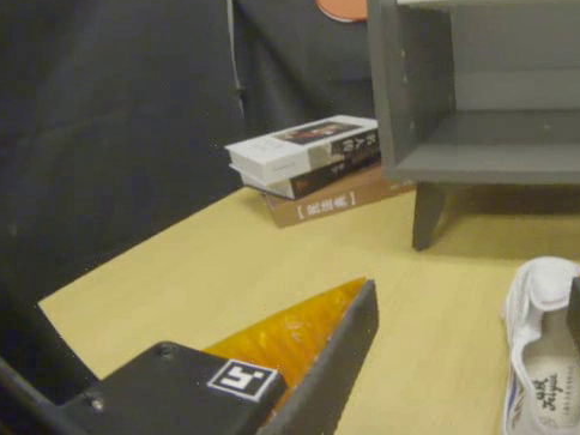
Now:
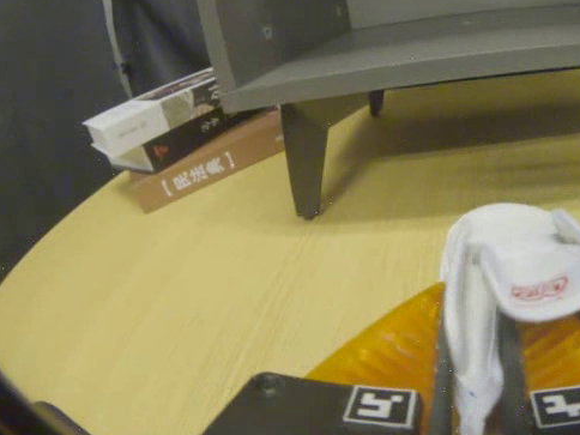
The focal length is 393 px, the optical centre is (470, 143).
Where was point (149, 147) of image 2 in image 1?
[293, 181]
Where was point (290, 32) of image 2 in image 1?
[421, 122]
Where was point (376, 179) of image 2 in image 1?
[468, 229]
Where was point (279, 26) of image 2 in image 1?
[417, 120]
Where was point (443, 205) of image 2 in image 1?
[514, 253]
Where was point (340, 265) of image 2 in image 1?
[442, 283]
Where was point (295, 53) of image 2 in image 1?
[424, 135]
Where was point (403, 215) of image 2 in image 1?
[485, 256]
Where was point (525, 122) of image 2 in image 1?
[579, 200]
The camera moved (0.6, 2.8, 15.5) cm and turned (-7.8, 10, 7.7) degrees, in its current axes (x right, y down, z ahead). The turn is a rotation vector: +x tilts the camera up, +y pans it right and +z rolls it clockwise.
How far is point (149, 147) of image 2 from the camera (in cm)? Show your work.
Same point in image 1: (293, 181)
Lens distortion: too large to triangulate
Estimated depth ≈ 30.8 cm
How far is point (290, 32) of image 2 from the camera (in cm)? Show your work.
Same point in image 1: (421, 122)
Lens distortion: too large to triangulate
Estimated depth ≈ 30.8 cm
